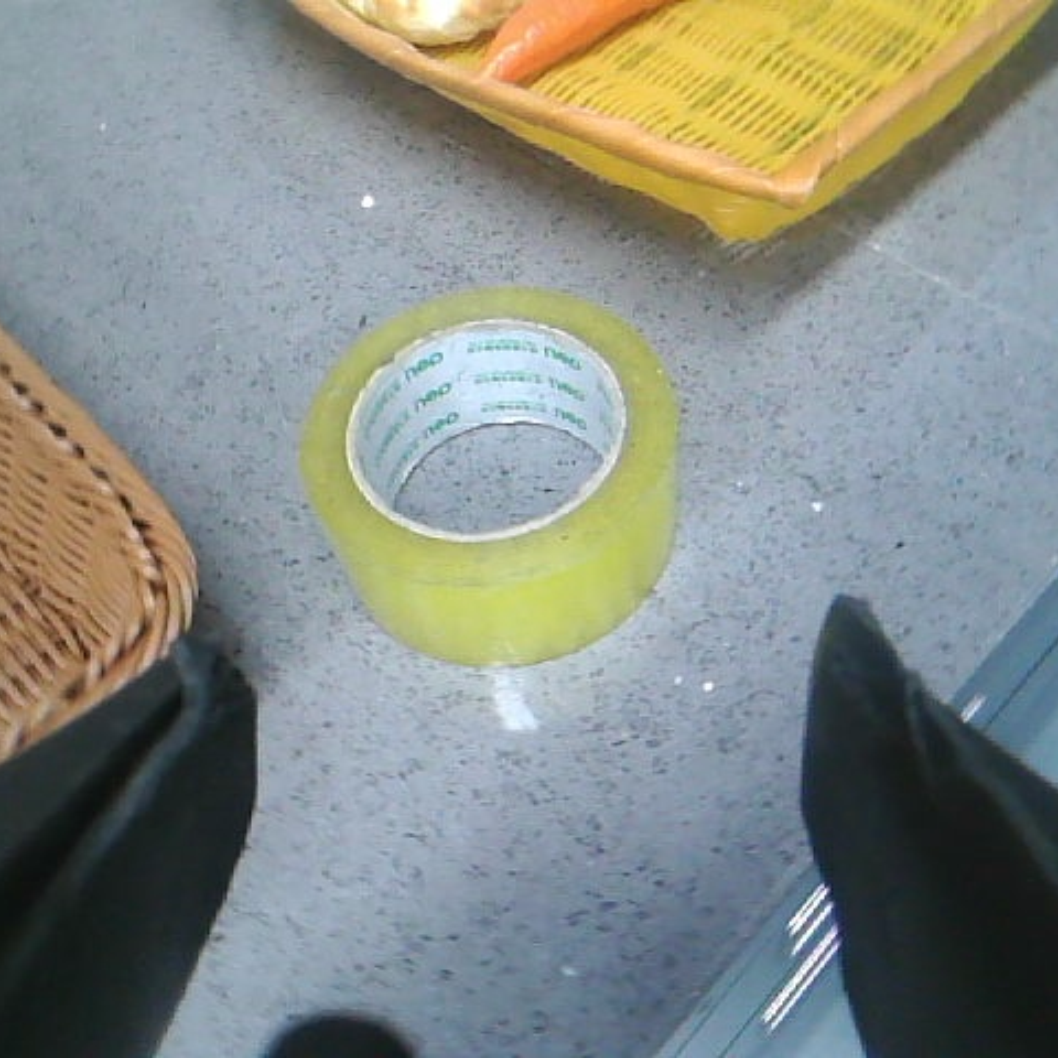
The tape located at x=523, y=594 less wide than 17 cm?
yes
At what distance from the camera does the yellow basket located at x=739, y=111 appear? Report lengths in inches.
17.3
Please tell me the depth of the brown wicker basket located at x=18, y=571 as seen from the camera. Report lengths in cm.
34.2
